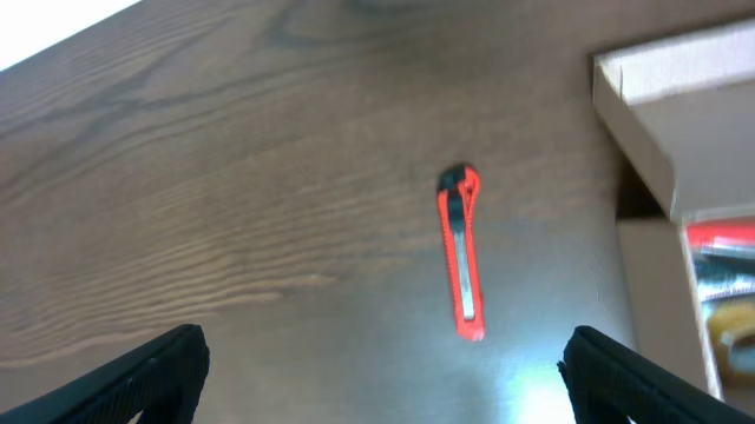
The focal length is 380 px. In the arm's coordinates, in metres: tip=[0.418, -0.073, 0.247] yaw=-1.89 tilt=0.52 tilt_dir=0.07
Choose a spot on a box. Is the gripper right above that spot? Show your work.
Box: pixel (673, 83)
Spot straight below the gripper: (439, 256)
Error right in the picture: about 0.183 m
Error up in the picture: about 0.143 m
Picture right, in the arm's axes = (cos(yaw), sin(yaw)) = (cos(-1.89), sin(-1.89)) = (-0.314, -0.949)
Picture up, in the arm's axes = (-sin(yaw), cos(yaw)) = (0.949, -0.314)
Move = error right * picture right + error up * picture up = 0.183 * (-0.314, -0.949) + 0.143 * (0.949, -0.314) = (0.078, -0.219) m
Goal = tip + move = (0.418, -0.073) + (0.078, -0.219) = (0.496, -0.292) m
Length of the move = sqrt(0.078^2 + (-0.219)^2) = 0.232 m
Lined up (within 0.02 m)? 0.232 >= 0.02, so no
